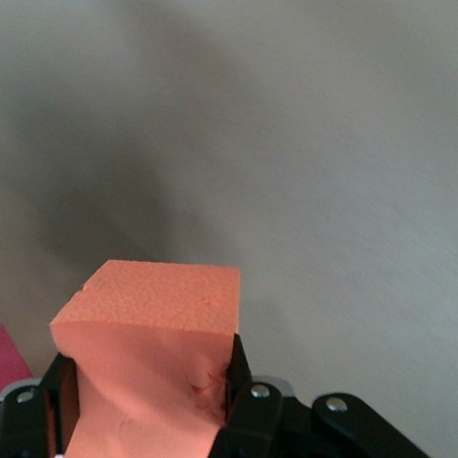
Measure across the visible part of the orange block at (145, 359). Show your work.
Physical size ~ 5.1 cm
Opposite edges: (74, 359), (230, 359)
Size in the image = 230 - 74 = 156 px
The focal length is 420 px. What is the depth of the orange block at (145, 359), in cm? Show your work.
Distance = focal length * physical size / size in the image = 420 * 5.1 / 156 = 13.7 cm
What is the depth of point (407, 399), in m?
0.26
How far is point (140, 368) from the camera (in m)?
0.13
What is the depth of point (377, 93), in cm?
25.1
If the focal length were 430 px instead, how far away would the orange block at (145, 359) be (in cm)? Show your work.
Distance = focal length * physical size / size in the image = 430 * 5.1 / 156 = 14.1 cm
